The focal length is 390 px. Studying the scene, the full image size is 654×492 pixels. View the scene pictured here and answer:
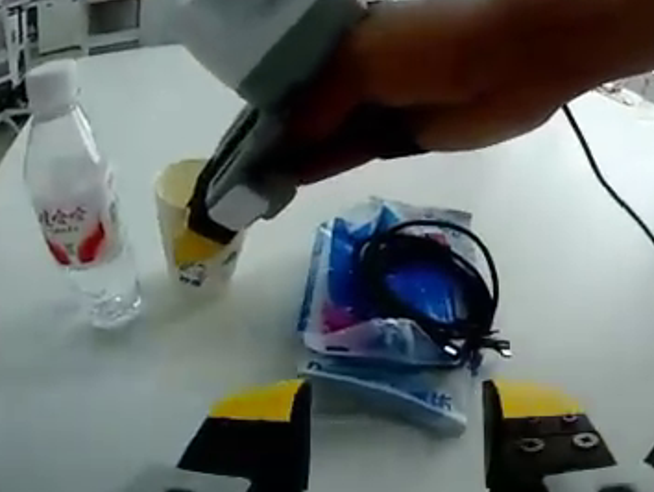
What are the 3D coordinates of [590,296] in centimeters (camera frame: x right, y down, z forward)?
(24.5, 5.4, 30.5)

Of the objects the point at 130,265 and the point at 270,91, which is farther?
the point at 130,265

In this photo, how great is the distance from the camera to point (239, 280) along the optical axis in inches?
11.82

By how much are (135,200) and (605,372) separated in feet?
1.501

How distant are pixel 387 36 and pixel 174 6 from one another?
3.718 ft

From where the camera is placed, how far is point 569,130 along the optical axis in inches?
27.04

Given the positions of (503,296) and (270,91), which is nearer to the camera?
(270,91)

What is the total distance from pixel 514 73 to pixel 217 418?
0.146m

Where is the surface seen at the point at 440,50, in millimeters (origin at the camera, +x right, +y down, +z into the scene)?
(40, -72, 126)

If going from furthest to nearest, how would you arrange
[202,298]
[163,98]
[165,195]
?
[163,98], [202,298], [165,195]

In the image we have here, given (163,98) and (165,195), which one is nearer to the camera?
(165,195)

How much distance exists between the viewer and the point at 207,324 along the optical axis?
0.265 meters

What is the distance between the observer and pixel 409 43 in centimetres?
13.0

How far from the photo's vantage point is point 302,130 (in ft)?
0.541

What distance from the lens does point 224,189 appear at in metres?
0.180

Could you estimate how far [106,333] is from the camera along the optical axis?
0.246m

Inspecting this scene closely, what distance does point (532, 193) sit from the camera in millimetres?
448

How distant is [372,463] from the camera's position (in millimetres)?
197

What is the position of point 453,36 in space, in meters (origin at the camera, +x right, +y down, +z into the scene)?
(0.044, -0.076, 0.121)

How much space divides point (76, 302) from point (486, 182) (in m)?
0.466

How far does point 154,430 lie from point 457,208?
0.356 metres

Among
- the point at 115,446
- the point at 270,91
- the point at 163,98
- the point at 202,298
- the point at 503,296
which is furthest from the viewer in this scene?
the point at 163,98
